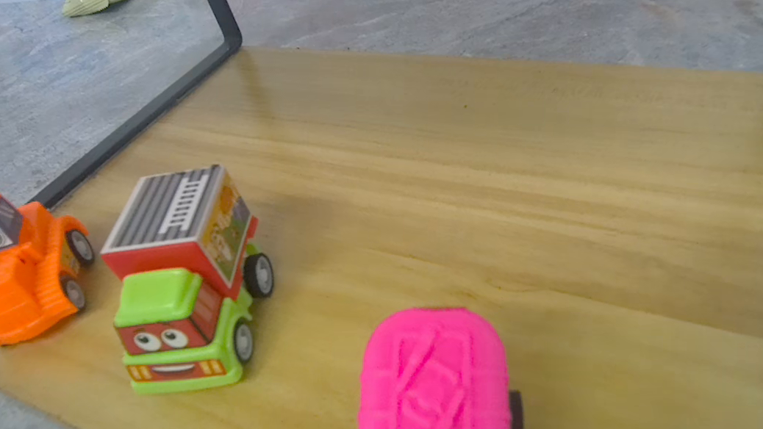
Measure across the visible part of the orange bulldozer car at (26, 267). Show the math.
Actual span: about 4.1 cm
Endpoints: (20, 208), (33, 336)
Apparent span = sqrt((33 - 20)^2 + (336 - 208)^2) = 129 px
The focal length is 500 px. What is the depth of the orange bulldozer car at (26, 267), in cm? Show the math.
Depth = focal length * actual span / apparent span = 500 * 4.1 / 129 = 15.9 cm
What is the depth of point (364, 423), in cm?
8.0
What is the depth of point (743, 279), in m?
0.134
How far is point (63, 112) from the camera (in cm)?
30.1
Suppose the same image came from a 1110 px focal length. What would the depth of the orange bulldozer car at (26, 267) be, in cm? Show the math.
Depth = focal length * actual span / apparent span = 1110 * 4.1 / 129 = 35.3 cm
